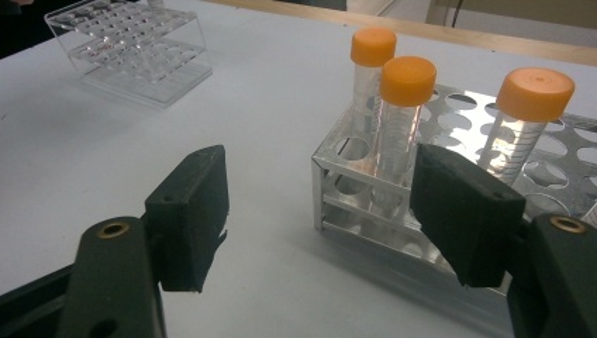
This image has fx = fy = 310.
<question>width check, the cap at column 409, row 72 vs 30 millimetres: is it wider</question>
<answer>nope</answer>
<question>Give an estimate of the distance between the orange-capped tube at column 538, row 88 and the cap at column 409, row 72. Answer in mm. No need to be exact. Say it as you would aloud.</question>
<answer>forty-three millimetres</answer>
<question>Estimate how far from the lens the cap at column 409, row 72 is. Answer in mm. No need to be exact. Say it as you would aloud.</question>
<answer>one hundred seventeen millimetres</answer>
